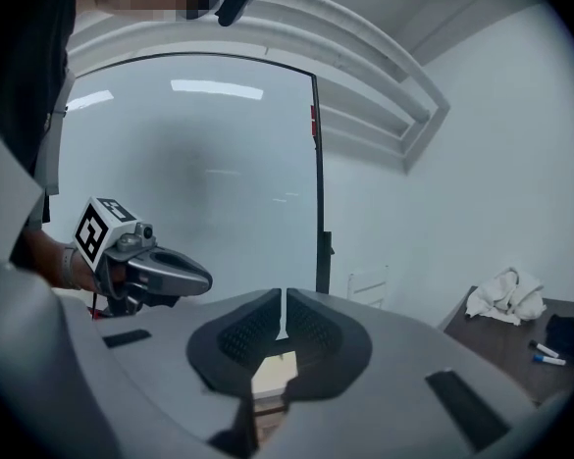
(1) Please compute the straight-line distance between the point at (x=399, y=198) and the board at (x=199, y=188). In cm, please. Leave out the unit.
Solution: 135.7
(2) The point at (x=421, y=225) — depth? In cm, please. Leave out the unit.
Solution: 96.1
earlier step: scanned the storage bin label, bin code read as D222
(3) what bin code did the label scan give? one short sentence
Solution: the bin code was D222.
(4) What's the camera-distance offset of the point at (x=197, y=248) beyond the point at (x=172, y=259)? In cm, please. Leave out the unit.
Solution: 12.0
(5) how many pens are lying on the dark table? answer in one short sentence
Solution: there are two pens on the dark table.
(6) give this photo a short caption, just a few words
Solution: gripper view of a room with a whiteboard
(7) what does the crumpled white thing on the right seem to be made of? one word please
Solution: fabric
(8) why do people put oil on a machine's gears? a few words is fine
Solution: to cut friction and wear
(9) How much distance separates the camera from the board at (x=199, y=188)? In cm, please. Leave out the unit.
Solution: 30.3
